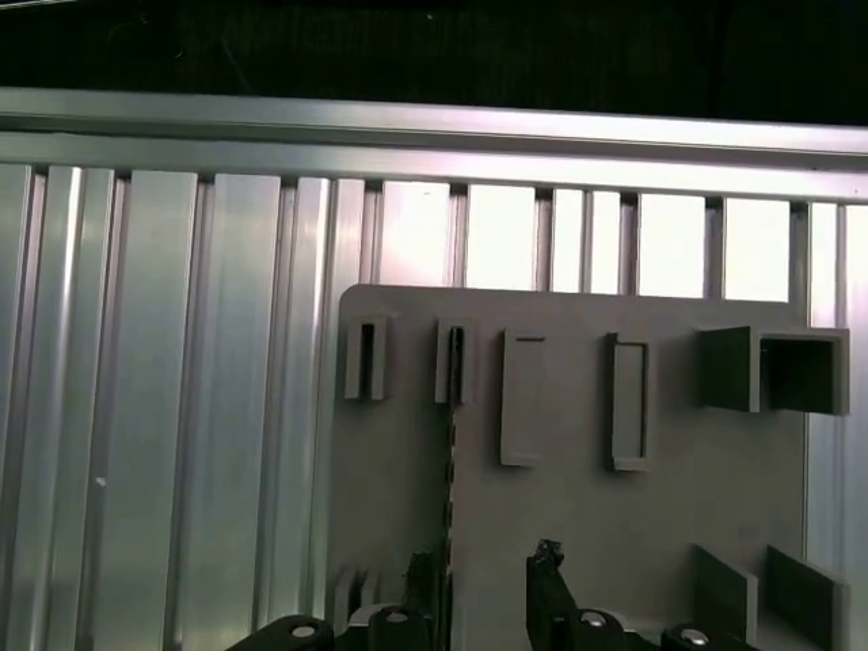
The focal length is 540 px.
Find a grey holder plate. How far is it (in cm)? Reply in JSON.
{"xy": [594, 446], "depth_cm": 23.6}
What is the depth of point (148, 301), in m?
0.246
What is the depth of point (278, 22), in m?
1.049
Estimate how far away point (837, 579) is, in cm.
19.9
